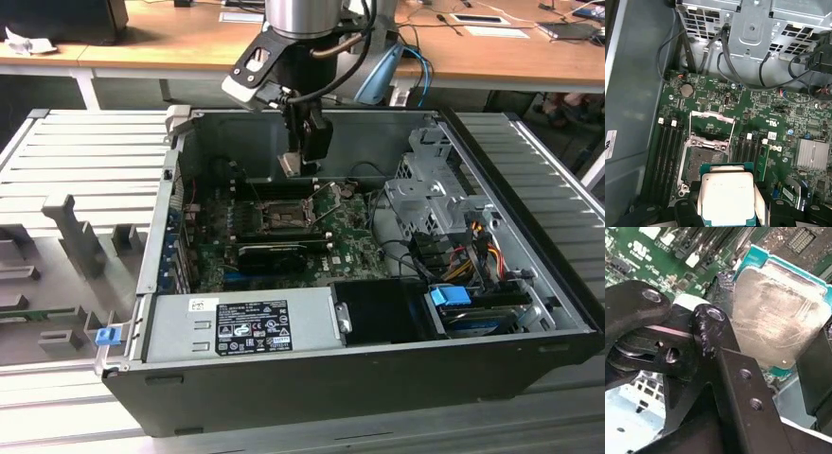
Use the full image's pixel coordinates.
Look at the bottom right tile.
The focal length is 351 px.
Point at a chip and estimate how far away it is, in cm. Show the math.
Location: (777, 319)
Opposite edges: (732, 290), (815, 336)
Apparent span = √((815 − 732)² + (336 − 290)²) = 95 px
True span ≈ 4.1 cm
Depth = focal length × true span ÷ apparent span = 351 × 4.1 ÷ 95 = 15.1 cm
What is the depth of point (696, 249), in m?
0.267
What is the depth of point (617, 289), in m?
0.099
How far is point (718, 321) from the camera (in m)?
0.113
